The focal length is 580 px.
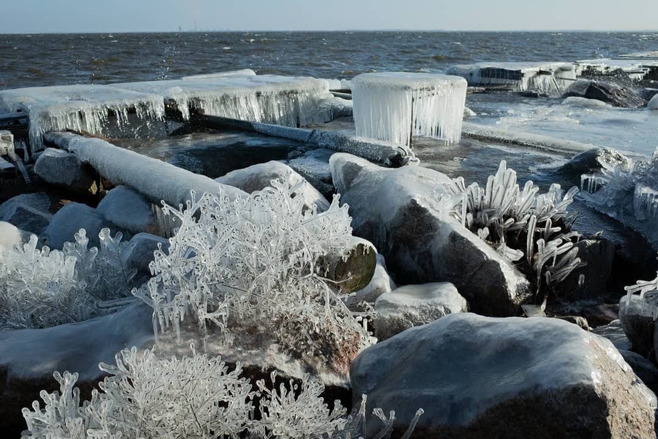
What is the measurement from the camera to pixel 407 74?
8320 millimetres

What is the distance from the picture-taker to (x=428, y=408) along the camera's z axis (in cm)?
211

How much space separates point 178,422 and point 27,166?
22.9 ft

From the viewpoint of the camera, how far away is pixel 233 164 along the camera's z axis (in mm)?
7809

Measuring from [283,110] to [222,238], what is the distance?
363 inches

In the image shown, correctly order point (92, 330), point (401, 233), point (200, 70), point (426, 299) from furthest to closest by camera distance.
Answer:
point (200, 70), point (401, 233), point (426, 299), point (92, 330)

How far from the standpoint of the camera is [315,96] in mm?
11789

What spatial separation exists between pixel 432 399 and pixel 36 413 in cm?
131

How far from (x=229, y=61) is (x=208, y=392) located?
1219 inches

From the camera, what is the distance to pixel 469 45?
55.4 meters

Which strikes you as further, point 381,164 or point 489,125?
point 489,125

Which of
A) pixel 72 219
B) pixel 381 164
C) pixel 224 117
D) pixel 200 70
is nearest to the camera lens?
pixel 72 219

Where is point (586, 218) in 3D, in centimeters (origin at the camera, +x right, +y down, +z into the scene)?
(226, -1, 509)

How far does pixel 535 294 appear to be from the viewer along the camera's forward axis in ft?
12.4

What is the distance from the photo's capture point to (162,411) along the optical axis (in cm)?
186

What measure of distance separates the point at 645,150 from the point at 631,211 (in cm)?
398

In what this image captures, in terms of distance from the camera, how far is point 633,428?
190 centimetres

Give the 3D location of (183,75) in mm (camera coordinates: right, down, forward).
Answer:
(-5723, -5651, 22734)

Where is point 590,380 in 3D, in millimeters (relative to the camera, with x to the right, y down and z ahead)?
(822, 507, 1824)

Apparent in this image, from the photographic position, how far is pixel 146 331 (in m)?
2.46

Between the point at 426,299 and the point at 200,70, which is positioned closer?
the point at 426,299

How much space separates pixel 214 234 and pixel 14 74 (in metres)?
22.2

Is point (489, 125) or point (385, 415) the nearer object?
point (385, 415)
